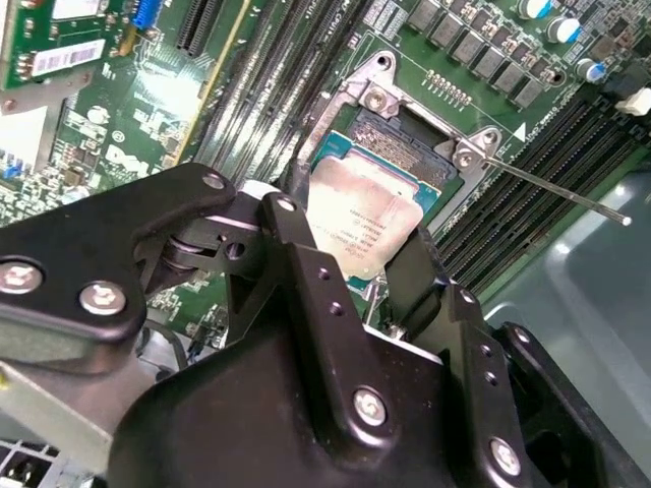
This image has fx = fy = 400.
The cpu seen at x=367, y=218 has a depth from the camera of 149 mm.
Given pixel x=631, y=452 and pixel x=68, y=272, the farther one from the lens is pixel x=631, y=452.
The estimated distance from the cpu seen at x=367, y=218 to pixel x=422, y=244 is 22 mm.
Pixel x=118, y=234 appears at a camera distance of 76 mm.
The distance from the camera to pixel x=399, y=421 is 65 mm.
